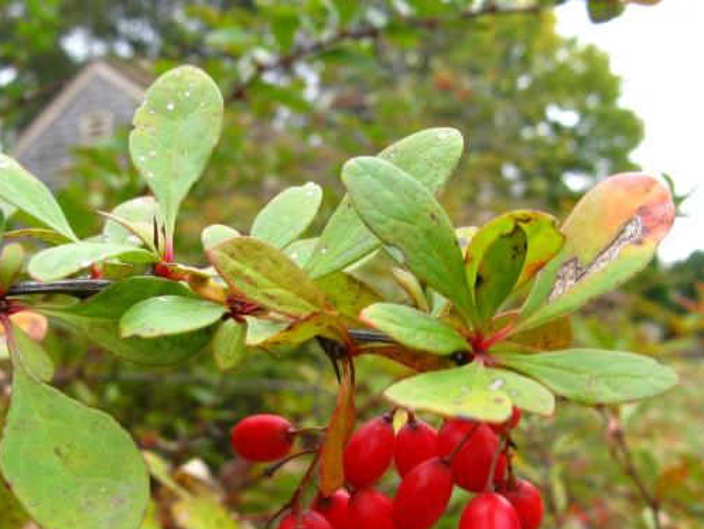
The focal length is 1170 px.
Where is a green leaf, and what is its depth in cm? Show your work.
Pixel: (594, 374)
Edges: (495, 358), (676, 384)
Size in pixels = √((676 − 495)² + (384 − 358)²) = 183 px
Real size ≈ 1.9 cm
Depth = focal length × real size ÷ size in pixels = 1170 × 1.9 ÷ 183 = 12.1 cm
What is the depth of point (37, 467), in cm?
12.6
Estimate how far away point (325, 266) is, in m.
0.131
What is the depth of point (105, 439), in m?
0.128
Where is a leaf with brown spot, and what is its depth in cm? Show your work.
Pixel: (601, 245)
Edges: (522, 330), (660, 183)
Size in pixels = √((660 − 522)² + (330 − 183)²) = 202 px
Real size ≈ 2.2 cm
Depth = focal length × real size ÷ size in pixels = 1170 × 2.2 ÷ 202 = 12.7 cm
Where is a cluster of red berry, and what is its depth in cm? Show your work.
Pixel: (410, 501)
Edges: (241, 456), (537, 492)
Size in pixels = √((537 − 241)² + (492 − 456)²) = 298 px
Real size ≈ 3.4 cm
Depth = focal length × real size ÷ size in pixels = 1170 × 3.4 ÷ 298 = 13.3 cm
